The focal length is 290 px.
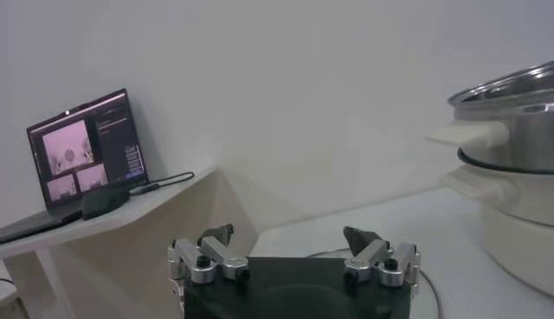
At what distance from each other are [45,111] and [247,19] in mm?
639

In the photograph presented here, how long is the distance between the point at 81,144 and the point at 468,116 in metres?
0.876

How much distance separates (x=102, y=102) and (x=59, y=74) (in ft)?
0.535

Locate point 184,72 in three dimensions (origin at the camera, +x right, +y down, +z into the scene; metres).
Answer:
(-0.233, -0.219, 0.706)

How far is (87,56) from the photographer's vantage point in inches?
29.42

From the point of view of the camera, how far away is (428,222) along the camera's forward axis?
0.525 m

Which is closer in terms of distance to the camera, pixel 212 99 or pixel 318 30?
pixel 318 30

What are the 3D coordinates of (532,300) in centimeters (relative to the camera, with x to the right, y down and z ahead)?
(27.8, 15.2, 30.9)

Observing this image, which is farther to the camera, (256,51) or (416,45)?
(256,51)

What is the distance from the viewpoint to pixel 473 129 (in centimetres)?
28.9

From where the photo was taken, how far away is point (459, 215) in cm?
51.4

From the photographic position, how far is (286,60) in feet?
2.150

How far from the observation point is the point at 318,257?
0.533 metres

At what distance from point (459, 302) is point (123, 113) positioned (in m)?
0.789

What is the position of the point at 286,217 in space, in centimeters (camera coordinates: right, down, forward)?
(2.2, 14.4, 72.9)

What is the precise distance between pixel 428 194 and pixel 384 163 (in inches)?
4.54

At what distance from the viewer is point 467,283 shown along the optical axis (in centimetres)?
35.9

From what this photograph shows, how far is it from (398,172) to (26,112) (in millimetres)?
1034

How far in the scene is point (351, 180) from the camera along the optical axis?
26.79 inches

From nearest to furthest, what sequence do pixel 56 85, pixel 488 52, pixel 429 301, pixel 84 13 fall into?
pixel 429 301
pixel 488 52
pixel 84 13
pixel 56 85

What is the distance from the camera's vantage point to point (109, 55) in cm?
73.5

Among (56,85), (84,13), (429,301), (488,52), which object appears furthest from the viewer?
(56,85)
